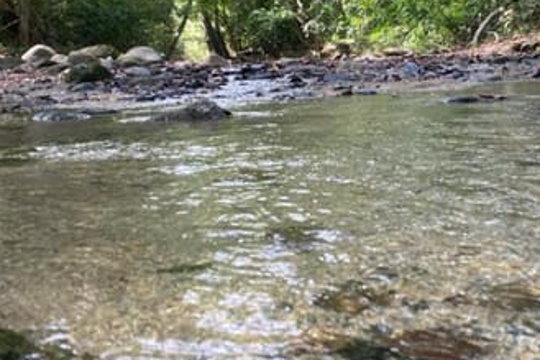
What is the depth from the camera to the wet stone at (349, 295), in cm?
124.3
